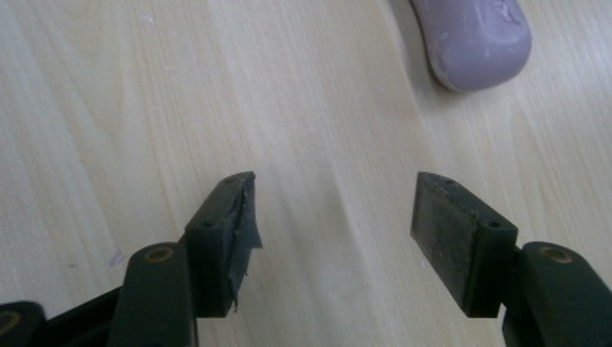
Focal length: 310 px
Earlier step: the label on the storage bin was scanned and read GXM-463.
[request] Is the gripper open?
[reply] Yes, there is a gap between its two jaws.
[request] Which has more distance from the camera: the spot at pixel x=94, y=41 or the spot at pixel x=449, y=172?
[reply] I'd go with the spot at pixel x=449, y=172.
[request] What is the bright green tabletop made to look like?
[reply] It's pale beige, with a wood-grain look.
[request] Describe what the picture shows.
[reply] Two dark gripper jaws are held open over a pale wood-grain surface, with a rounded purplish-grey object partly in view at the top right.
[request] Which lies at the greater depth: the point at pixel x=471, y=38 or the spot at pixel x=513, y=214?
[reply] the spot at pixel x=513, y=214
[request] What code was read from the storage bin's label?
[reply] GXM-463
